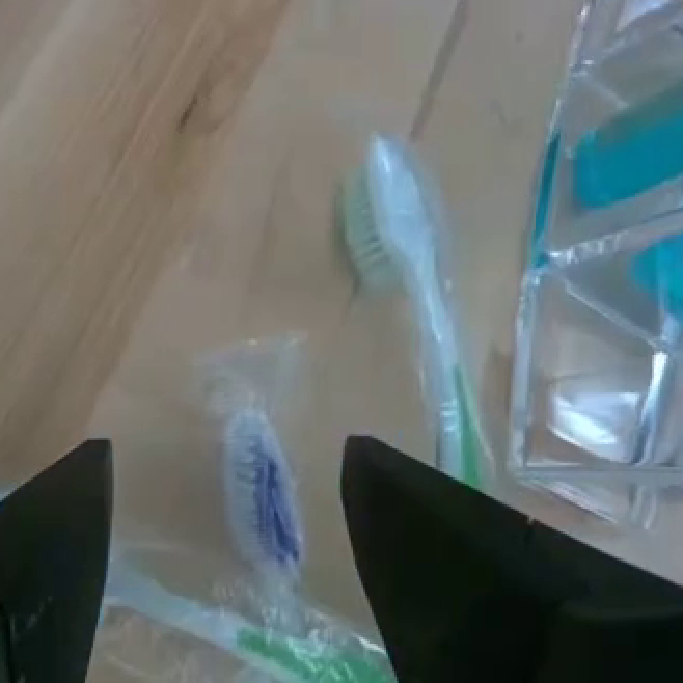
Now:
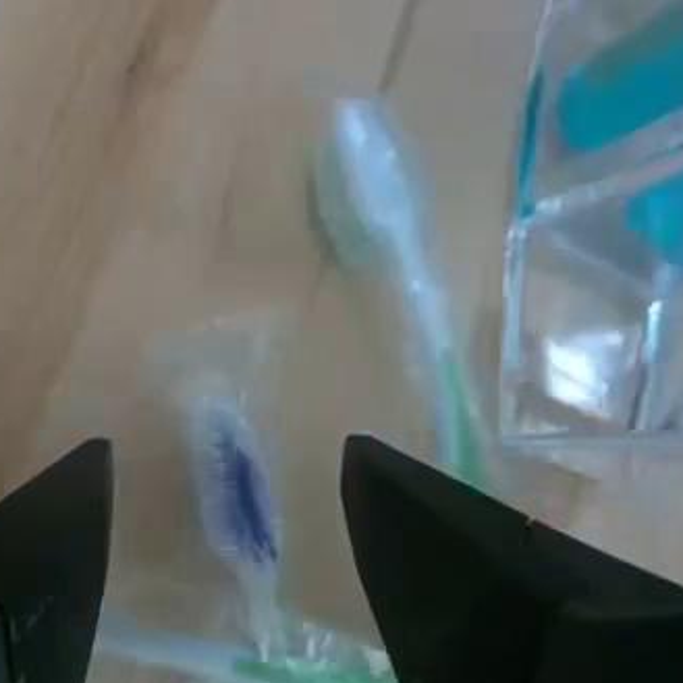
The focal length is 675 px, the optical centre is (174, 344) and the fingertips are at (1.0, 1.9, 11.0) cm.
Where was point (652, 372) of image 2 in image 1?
[656, 415]
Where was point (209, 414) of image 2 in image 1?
[240, 422]
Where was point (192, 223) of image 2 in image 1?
[234, 250]
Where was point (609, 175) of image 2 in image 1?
[618, 231]
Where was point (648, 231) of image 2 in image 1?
[655, 285]
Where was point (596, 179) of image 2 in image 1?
[607, 234]
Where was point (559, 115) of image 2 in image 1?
[573, 173]
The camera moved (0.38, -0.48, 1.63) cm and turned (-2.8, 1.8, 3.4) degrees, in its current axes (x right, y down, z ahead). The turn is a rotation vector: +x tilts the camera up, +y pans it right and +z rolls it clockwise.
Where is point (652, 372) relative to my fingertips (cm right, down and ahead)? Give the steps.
Same point in image 1: (656, 415)
Lens distortion: small
Corrected for the turn = (656, 415) rotated by (2.8, -1.8, -3.4) degrees = (626, 353)
Shift in x = 626 − 652 = -26 px
Pixels from centre = 626 − 174 = 452 px
Depth = (focal length × move right − pixels from centre × move ahead) / shift = (675 × 0.38 − 452 × 1.63) / (-26) = (256.5 − 736.76) / (-26) = -480.26 / (-26) = 18.5 cm
Right of the camera ≈ 13.3 cm
Down from the camera ≈ 0.8 cm
From the fingertips = (right, down, depth) − fingertips = (13.3, 0.8, 18.5) − (1.0, 1.9, 11.0) = (12.3, -1.1, 7.5) cm
Would the fingertips close on that exact spot? no
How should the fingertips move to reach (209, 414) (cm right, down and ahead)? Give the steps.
Same point in image 1: (240, 422)
Lens distortion: small
Corrected for the turn = (240, 422) rotated by (2.8, -1.8, -3.4) degrees = (222, 385)
Shift in y = 385 − 414 = -29 px
Pixels from centre = 385 − 344 = 41 px
Depth = (focal length × move down − pixels from centre × move ahead) / shift = (675 × (-0.48) − 41 × 1.63) / (-29) = (-324 − 66.83) / (-29) = -390.83 / (-29) = 13.5 cm
Right of the camera = (x − centre x) × depth / focal length = (209 − 174) × 13.5 / 675 = 0.7 cm
Down from the camera = (y − centre y) × depth / focal length = (414 − 344) × 13.5 / 675 = 1.4 cm
From the fingertips = (right, down, depth) − fingertips = (0.7, 1.4, 13.5) − (1.0, 1.9, 11.0) = (-0.3, -0.5, 2.5) cm
Would the fingertips close on that exact spot? no
